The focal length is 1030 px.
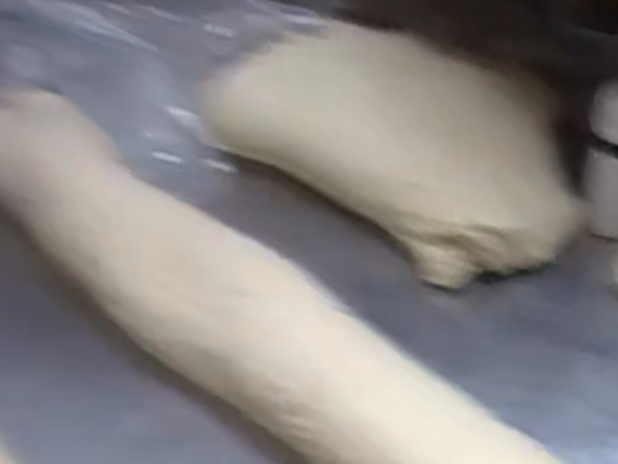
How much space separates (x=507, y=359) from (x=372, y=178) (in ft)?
0.94

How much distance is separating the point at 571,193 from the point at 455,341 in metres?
0.20

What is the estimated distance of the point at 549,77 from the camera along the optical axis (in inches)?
42.69

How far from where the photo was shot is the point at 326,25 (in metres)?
1.17

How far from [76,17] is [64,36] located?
3.1 cm

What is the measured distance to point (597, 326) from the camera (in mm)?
888

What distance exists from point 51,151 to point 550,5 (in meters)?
0.52

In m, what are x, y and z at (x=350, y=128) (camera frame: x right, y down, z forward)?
(0.047, -0.108, 1.093)

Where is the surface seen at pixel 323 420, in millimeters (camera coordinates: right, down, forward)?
(14, 137, 763)

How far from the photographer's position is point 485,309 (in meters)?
0.93

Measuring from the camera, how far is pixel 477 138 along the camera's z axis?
1.05m

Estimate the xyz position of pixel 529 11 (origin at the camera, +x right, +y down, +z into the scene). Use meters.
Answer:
(0.231, -0.233, 1.058)

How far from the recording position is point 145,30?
117.2 cm

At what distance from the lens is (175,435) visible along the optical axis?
0.87 m

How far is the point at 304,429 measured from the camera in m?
0.78

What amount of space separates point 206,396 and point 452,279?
0.24 meters

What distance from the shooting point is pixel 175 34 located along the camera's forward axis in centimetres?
116.4

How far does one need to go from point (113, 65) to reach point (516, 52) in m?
0.44
